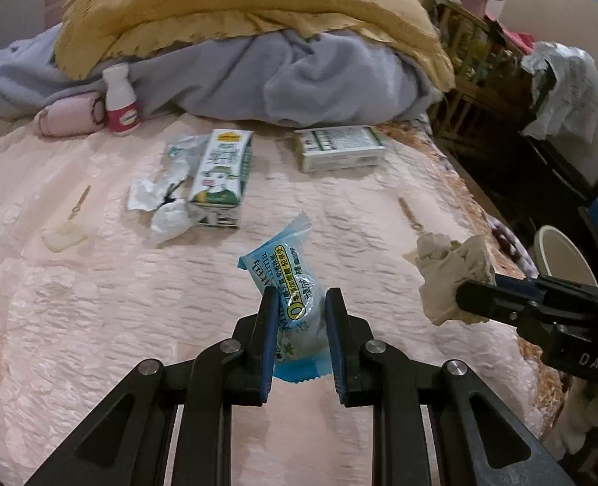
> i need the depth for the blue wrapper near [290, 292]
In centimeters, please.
It's roughly 11.7 centimeters from the lens.
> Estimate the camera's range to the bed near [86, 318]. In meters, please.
That's 0.162 meters.
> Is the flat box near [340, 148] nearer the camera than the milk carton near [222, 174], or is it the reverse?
The milk carton sits closer.
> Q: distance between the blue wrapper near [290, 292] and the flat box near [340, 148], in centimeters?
Estimated: 22.7 centimeters.
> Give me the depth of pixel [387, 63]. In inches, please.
11.4 inches, roughly.
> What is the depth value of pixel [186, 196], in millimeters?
Roughly 223 millimeters from the viewpoint.
